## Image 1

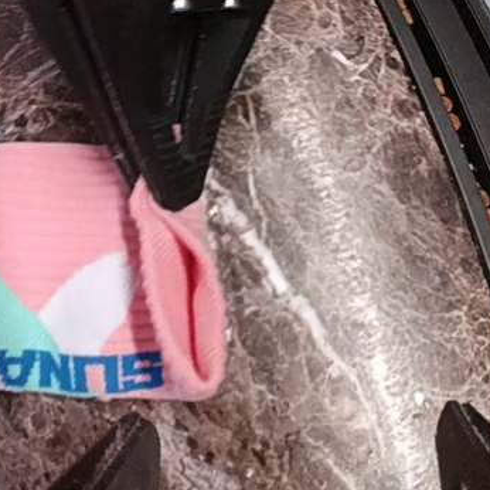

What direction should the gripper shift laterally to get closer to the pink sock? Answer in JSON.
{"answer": "left"}

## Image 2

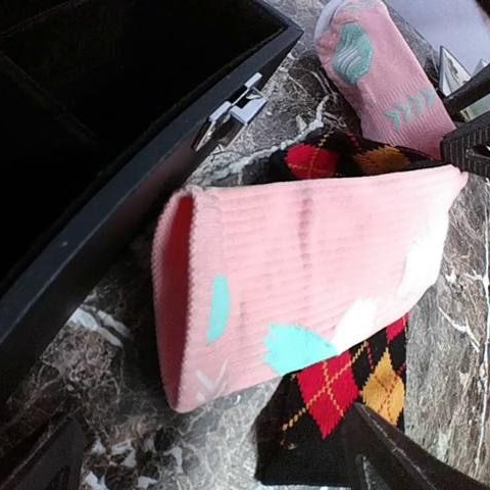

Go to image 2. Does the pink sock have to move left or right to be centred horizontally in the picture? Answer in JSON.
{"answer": "left"}

